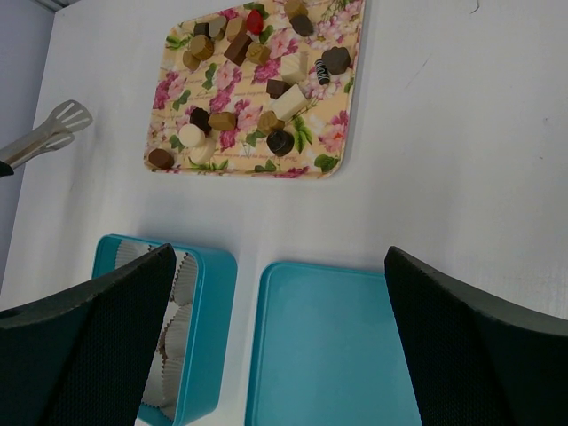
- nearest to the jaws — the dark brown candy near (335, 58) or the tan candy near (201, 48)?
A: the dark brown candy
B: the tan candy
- A
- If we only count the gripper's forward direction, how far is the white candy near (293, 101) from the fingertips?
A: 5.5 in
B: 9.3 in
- B
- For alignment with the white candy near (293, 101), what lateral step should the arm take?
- Right 0.4 in
